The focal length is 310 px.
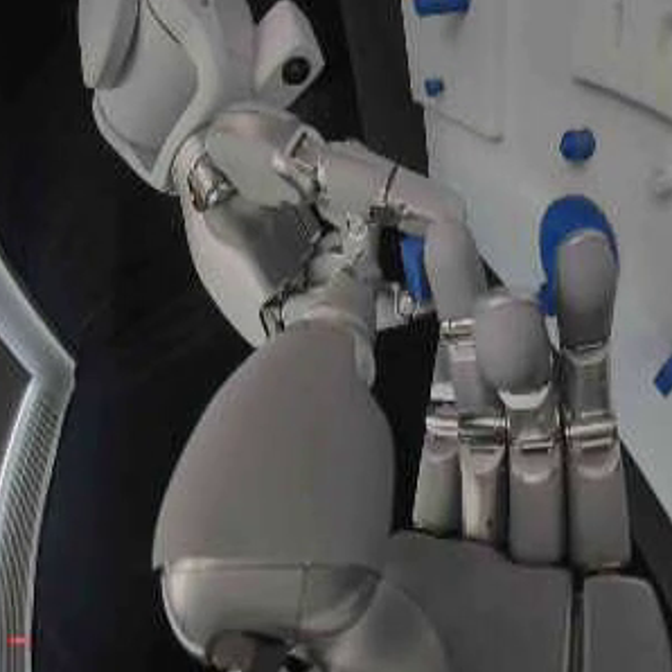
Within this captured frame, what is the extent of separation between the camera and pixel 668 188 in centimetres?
7.2

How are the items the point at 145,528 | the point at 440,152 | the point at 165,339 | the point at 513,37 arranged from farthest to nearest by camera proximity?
the point at 165,339 > the point at 145,528 > the point at 440,152 > the point at 513,37

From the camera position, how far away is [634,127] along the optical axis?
3.24 inches

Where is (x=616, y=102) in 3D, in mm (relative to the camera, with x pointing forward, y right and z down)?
(87, 122, -92)

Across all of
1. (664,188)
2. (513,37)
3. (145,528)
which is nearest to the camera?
(664,188)

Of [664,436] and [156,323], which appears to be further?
[156,323]

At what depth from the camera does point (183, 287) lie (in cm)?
155.9

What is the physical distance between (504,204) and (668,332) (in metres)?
0.15

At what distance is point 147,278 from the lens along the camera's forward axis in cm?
147.6

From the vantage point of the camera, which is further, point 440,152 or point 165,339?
point 165,339

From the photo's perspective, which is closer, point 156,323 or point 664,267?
point 664,267

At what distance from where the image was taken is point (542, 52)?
119mm

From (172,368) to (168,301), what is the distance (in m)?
0.51

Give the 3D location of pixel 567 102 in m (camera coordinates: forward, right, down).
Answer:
(0.118, 0.118, -0.106)

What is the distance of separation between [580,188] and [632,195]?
0.119 feet

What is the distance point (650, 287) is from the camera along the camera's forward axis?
99 millimetres

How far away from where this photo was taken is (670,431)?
9.9 centimetres

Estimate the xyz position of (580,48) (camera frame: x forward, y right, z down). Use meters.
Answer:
(0.093, 0.108, -0.117)

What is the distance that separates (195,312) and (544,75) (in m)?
1.45

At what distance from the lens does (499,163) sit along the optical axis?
0.20 meters

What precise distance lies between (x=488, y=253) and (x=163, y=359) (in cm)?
132.7

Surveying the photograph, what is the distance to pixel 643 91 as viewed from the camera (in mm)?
68

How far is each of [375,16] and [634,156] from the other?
0.40 metres
